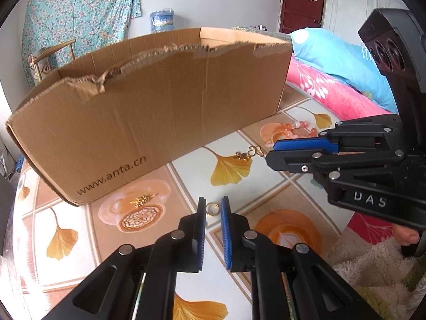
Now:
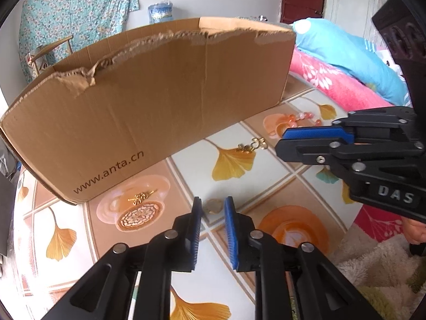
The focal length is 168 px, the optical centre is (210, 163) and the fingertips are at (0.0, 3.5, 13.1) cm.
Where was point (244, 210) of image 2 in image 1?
[242, 213]
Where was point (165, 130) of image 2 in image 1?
[167, 138]
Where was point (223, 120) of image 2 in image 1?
[221, 129]
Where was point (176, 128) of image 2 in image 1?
[178, 135]
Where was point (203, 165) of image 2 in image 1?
[202, 171]
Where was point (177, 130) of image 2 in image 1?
[178, 137]
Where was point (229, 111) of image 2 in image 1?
[228, 120]
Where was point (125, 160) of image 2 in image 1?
[128, 165]
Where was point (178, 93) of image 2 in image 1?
[180, 102]
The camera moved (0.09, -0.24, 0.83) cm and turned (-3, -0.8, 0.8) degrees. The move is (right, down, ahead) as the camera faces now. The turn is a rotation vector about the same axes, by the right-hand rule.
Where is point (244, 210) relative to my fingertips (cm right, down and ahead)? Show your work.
Same point in image 1: (242, 213)
Lens distortion: small
Without the rotation = (242, 213) rotated by (3, 0.8, -0.8) degrees = (245, 203)
Parallax in y = 203 - 210 = -7 px, too small to triangulate
Depth by eye ~ 12.7 cm
Right of the camera ~ 2.7 cm
Down from the camera ~ 3.7 cm
Offset = (right, down, depth) - fingertips = (2.7, 3.7, 12.7) - (0.0, 3.5, 13.1) = (2.7, 0.2, -0.4) cm
Would the fingertips close on that exact spot? maybe
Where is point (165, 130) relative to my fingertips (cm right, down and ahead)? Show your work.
Same point in image 1: (167, 138)
Lens distortion: small
Without the rotation = (167, 138) rotated by (3, 0.8, -0.8) degrees = (169, 130)
Parallax in x = 169 - 165 = 4 px, too small to triangulate
Depth by eye ~ 13.5 cm
Right of the camera = (x - centre x) * depth / focal length = (165 - 210) * 13.5 / 168 = -3.6 cm
Down from the camera = (y - centre y) * depth / focal length = (130 - 163) * 13.5 / 168 = -2.7 cm
Offset = (right, down, depth) - fingertips = (-3.6, -2.7, 13.5) - (0.0, 3.5, 13.1) = (-3.6, -6.2, 0.4) cm
Would the fingertips close on that exact spot? no
